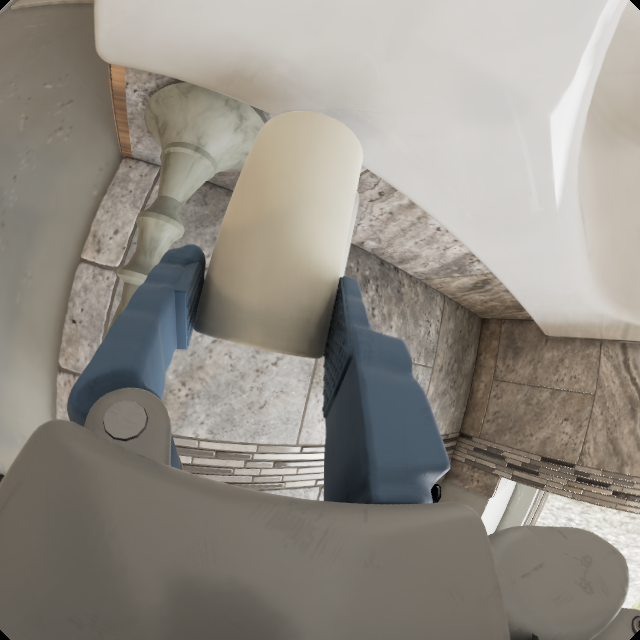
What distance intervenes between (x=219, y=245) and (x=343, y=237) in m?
0.056

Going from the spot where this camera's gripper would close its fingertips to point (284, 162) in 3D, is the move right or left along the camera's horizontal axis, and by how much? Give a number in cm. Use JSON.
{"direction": "left", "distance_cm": 2.1}

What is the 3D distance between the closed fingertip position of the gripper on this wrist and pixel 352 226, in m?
0.203

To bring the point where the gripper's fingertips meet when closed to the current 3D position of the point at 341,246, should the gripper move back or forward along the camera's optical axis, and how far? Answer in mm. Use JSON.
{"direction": "back", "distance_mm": 26}

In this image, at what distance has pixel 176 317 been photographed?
9.3 cm

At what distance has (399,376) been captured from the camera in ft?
0.240

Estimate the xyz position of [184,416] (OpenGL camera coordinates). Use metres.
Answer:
(-0.197, -0.140, -0.339)

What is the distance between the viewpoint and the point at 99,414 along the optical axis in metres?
0.040

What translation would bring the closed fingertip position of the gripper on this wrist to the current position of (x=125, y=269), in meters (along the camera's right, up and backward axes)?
(-0.172, 0.033, -0.041)

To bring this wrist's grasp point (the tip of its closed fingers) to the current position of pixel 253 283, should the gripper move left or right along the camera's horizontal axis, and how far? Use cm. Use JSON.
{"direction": "left", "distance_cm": 3.0}

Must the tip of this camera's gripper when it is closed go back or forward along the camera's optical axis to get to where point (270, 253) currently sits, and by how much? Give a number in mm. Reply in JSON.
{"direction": "back", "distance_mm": 47}

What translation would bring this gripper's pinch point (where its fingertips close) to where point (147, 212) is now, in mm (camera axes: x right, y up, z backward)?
(-159, 85, -47)

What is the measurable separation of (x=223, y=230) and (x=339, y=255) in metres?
0.053

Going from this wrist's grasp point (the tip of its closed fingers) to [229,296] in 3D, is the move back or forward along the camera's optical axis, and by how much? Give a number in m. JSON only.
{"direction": "back", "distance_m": 0.047}

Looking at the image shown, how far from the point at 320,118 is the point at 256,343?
0.109 m

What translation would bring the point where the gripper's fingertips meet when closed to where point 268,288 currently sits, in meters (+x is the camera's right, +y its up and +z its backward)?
(-0.025, 0.001, 0.048)

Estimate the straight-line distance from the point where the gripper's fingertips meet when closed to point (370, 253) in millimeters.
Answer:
398

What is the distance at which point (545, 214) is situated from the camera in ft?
0.549

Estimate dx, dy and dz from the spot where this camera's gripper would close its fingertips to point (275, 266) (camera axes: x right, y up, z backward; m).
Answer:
(-0.022, 0.010, 0.047)

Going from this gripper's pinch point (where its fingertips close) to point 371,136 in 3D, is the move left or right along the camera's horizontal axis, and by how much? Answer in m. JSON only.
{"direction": "right", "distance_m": 0.031}
